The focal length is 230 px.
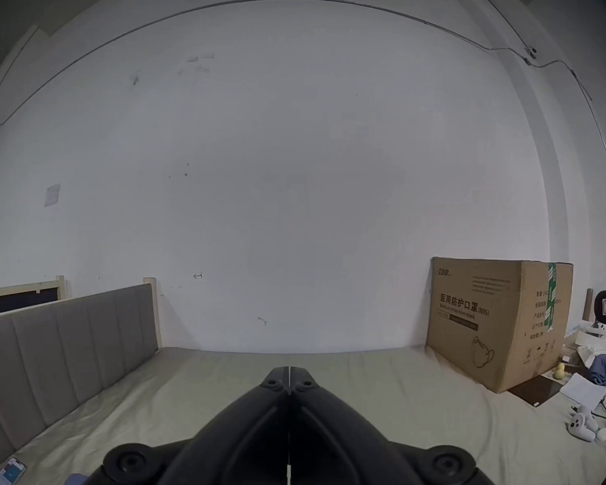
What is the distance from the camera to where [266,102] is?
117.6cm

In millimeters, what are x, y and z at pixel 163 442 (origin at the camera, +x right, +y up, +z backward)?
(-359, -507, -365)

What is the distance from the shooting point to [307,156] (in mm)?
1167

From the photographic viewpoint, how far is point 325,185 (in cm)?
116.3

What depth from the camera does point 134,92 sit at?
3.729 feet

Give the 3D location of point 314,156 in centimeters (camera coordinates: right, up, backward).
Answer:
(6.5, 45.3, -117.0)

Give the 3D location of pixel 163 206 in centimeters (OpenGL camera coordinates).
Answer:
(-75.2, 21.5, -110.7)

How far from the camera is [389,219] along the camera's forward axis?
117.3cm

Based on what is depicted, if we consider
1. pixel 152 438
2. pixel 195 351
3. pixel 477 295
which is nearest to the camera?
pixel 152 438

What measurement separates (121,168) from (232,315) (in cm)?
114.4

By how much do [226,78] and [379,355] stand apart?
1815 mm

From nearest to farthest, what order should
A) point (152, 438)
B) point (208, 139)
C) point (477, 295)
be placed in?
point (152, 438), point (477, 295), point (208, 139)

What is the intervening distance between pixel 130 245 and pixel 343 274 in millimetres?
1198

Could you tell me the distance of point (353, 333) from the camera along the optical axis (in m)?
1.124

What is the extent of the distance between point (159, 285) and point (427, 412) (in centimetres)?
134.2

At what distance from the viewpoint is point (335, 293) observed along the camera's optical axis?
3.717 ft

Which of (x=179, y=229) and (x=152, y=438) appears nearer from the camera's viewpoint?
(x=152, y=438)

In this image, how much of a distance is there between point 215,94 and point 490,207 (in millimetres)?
1881

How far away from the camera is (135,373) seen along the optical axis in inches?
27.19

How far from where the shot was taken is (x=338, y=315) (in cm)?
112.7

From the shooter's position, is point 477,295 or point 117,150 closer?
point 477,295

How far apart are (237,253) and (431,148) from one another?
128.1 cm
